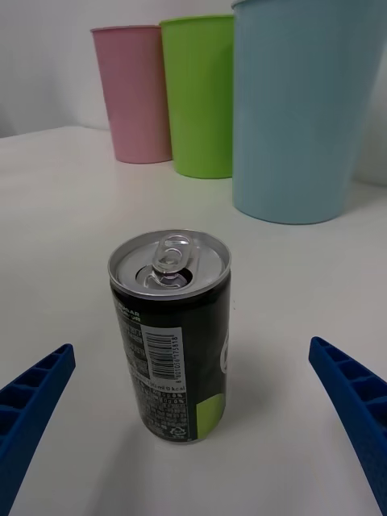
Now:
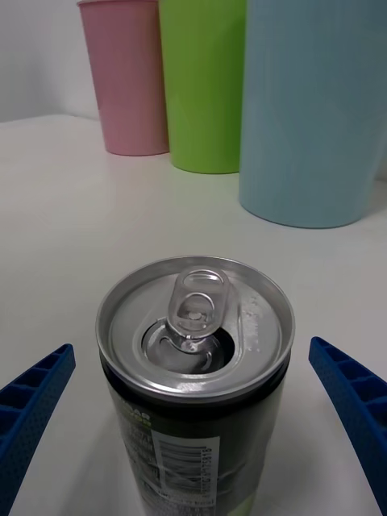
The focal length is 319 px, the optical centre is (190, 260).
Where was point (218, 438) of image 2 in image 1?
[180, 328]
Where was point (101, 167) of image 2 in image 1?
[112, 174]
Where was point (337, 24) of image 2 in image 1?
[304, 53]
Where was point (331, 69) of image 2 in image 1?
[302, 89]
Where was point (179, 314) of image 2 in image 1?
[159, 261]
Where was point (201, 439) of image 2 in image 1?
[169, 328]
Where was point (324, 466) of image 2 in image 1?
[279, 395]
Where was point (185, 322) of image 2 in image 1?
[163, 265]
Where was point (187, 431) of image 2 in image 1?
[161, 322]
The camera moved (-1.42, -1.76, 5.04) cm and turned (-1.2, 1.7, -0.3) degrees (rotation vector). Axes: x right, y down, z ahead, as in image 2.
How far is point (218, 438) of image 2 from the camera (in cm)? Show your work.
In image 1: (180, 328)
Lens distortion: small
Without the rotation = (180, 328) rotated by (1.2, -1.7, 0.3) degrees = (170, 321)
Parallax in y = 321 - 438 = -117 px
Pixels from centre = 321 - 260 = 61 px
Depth = (focal length · move down - pixels from centre · move ahead) / parallax = (319 · (-1.76) - 61 · 5.04) / (-117) = (-561.44 - 307.44) / (-117) = -868.88 / (-117) = 7.4 cm
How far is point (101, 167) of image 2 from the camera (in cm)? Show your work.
In image 1: (112, 174)
Lens distortion: small
Without the rotation = (112, 174) rotated by (1.2, -1.7, 0.3) degrees = (102, 166)
Parallax in x = 102 - 101 = 1 px, too small to triangulate
Depth by eye ≈ 52.7 cm
